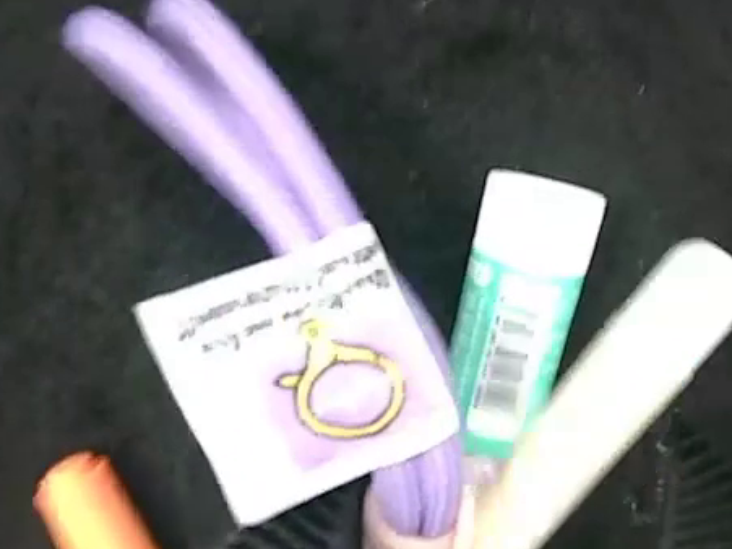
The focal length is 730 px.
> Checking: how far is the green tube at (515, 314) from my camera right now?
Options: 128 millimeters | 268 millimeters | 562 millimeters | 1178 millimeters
128 millimeters
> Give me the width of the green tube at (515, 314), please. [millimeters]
20 millimeters
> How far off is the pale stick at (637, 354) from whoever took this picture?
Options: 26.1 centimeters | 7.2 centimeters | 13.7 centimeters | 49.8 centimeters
13.7 centimeters
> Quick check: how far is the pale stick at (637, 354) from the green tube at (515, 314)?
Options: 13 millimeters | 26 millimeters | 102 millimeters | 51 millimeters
26 millimeters
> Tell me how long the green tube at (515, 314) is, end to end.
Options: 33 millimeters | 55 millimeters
55 millimeters
